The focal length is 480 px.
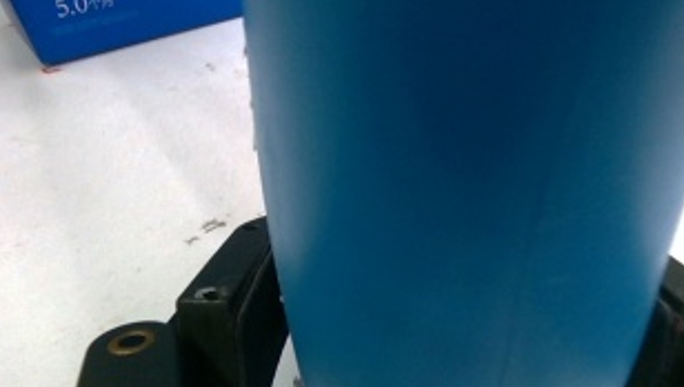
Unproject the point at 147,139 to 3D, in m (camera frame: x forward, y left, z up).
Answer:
(0.243, 0.093, 0.026)

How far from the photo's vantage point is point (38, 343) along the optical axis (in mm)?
156

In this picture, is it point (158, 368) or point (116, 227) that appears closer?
point (158, 368)

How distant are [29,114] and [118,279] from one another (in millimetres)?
144

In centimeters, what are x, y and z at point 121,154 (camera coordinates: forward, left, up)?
(23.4, 10.1, 1.8)

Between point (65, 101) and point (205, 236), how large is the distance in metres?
0.147

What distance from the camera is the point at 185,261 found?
179mm

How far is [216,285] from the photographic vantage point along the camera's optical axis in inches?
2.92

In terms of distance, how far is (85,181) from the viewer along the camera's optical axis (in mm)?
220

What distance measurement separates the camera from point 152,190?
0.212 m

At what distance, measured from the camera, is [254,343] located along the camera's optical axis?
2.94 inches

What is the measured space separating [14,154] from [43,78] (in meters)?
0.079

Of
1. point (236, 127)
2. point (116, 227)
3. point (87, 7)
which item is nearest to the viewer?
point (116, 227)

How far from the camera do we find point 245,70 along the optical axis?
0.295 meters

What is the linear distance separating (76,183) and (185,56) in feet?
0.410

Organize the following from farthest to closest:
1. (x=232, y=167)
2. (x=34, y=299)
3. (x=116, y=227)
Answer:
(x=232, y=167), (x=116, y=227), (x=34, y=299)

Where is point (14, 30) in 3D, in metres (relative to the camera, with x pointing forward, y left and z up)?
(0.361, 0.226, 0.113)

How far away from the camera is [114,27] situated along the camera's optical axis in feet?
1.039

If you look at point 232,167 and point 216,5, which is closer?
point 232,167

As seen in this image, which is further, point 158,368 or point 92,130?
point 92,130

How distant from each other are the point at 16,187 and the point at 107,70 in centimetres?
11.0

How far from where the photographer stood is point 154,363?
0.063 m

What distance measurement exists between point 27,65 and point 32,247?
0.574 feet
